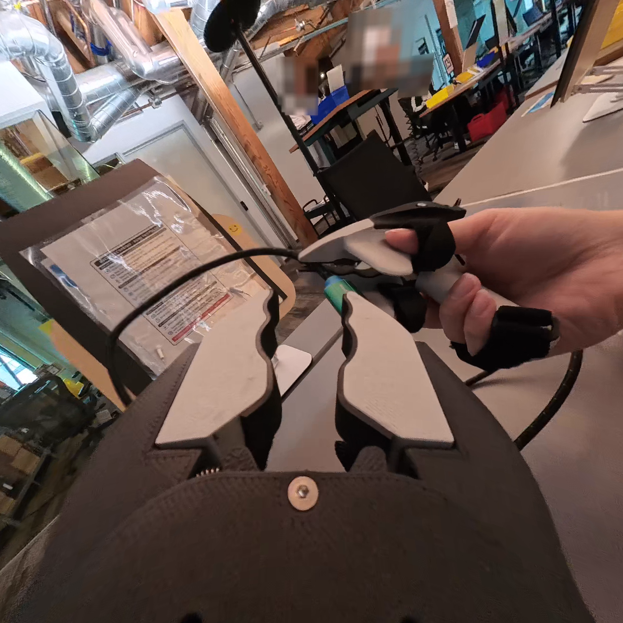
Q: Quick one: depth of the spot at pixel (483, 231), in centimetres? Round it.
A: approx. 15 centimetres
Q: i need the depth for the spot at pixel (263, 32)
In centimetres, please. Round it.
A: approx. 395 centimetres
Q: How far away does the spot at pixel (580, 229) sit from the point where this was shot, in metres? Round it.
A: approx. 0.13 metres
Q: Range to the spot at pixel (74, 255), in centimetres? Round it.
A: approx. 39 centimetres
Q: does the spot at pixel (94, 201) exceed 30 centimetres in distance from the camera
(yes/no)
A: yes
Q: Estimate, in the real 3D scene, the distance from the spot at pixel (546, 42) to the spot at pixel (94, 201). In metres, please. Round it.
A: approx. 6.57 metres
